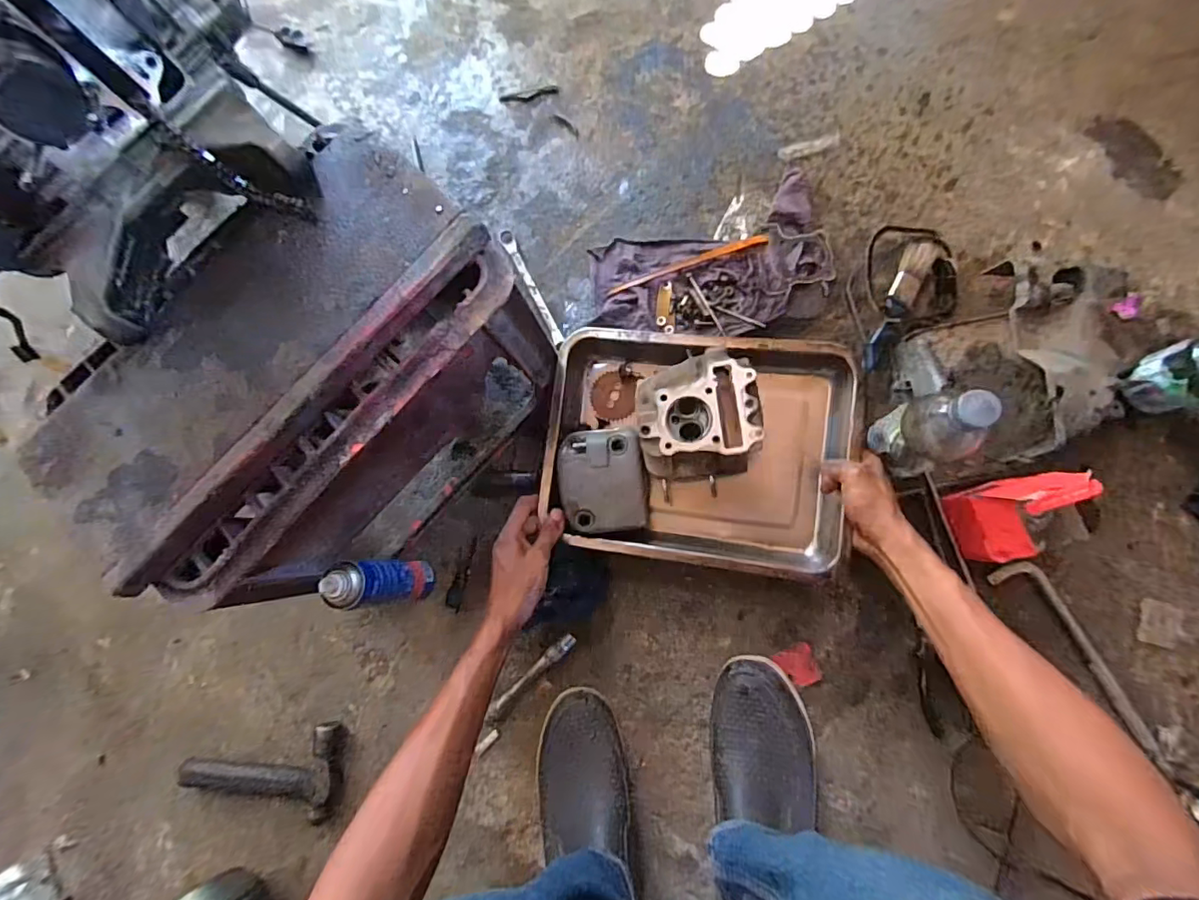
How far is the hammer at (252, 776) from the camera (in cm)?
63.3
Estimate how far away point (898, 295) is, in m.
0.65
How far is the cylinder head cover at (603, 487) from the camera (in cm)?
58.0
